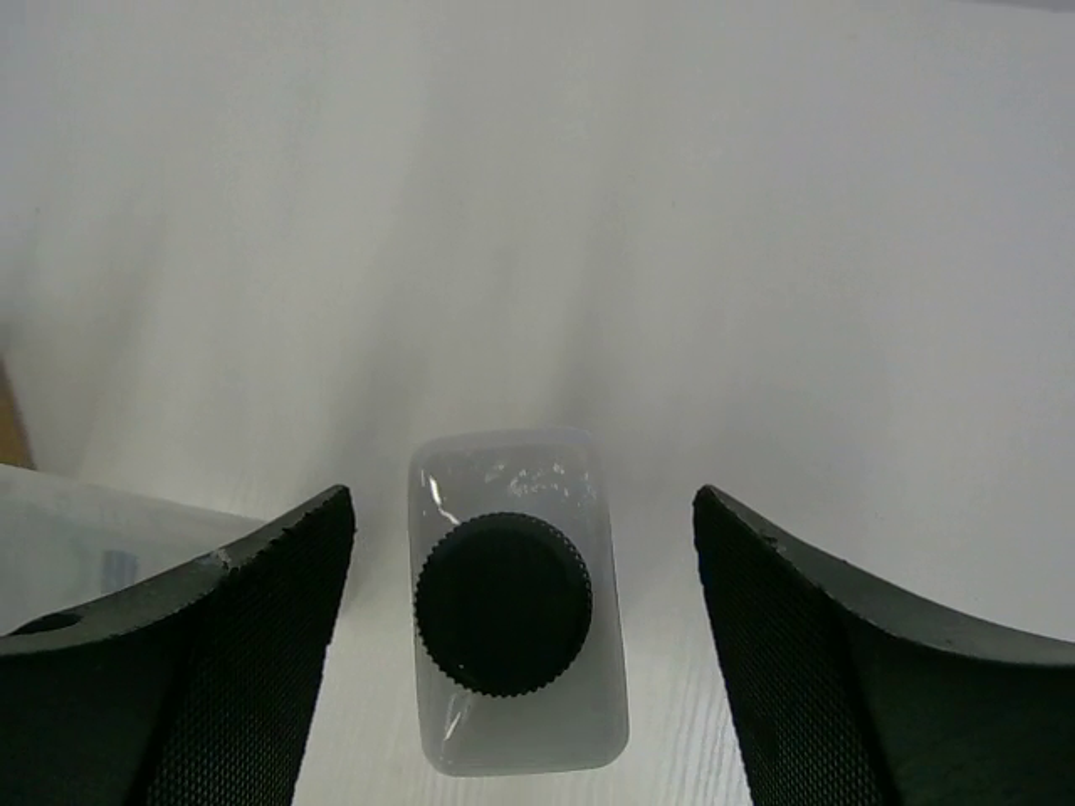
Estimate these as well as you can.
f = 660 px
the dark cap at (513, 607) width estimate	3.4cm.
